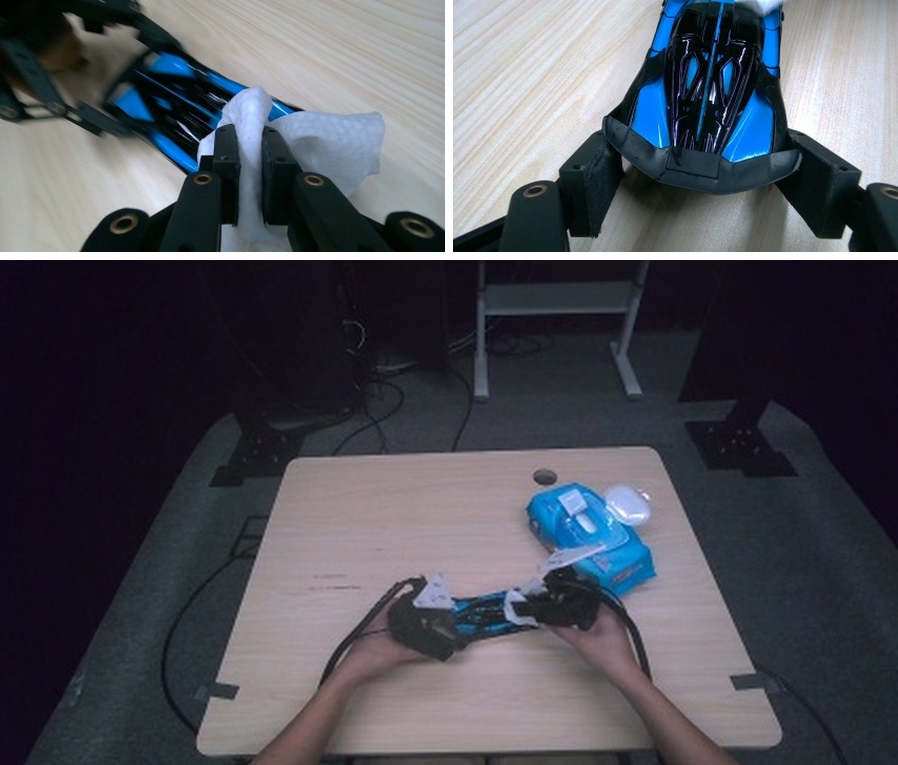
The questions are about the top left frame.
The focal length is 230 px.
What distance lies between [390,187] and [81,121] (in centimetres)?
18.3

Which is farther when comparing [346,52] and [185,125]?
[346,52]

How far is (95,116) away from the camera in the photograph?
14.2 cm

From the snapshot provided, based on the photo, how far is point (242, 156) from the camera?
86 mm

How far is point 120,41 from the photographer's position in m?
0.23

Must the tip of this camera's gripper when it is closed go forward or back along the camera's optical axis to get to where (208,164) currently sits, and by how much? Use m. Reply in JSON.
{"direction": "back", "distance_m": 0.031}

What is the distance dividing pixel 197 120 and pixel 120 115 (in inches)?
2.04

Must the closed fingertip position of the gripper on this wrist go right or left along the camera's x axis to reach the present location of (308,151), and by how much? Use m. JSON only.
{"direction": "right", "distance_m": 0.028}

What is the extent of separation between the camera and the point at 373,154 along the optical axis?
0.306 ft

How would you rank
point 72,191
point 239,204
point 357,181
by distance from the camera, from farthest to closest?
point 72,191
point 357,181
point 239,204

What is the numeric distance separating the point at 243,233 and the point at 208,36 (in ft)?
0.57

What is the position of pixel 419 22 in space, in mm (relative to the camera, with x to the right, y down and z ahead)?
(141, -74, 162)

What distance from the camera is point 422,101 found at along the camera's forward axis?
136 mm

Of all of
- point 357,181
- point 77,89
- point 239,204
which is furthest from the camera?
point 77,89

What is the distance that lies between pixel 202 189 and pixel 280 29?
0.17 meters

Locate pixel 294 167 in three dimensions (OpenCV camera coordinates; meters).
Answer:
(0.022, 0.013, 0.069)

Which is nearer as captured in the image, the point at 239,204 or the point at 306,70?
the point at 239,204

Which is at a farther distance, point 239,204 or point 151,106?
point 151,106

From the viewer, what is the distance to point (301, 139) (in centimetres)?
9.5

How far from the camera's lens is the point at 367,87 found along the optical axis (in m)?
0.15

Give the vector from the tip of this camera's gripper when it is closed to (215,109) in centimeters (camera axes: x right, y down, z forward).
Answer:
(-1.3, -1.6, 2.5)

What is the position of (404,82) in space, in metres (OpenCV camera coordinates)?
(0.116, -0.028, 0.144)

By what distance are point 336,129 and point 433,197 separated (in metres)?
0.07

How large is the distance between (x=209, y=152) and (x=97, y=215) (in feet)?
0.35

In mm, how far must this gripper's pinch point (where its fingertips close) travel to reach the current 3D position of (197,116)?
36

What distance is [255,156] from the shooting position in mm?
86

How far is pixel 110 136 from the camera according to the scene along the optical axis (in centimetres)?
17.7
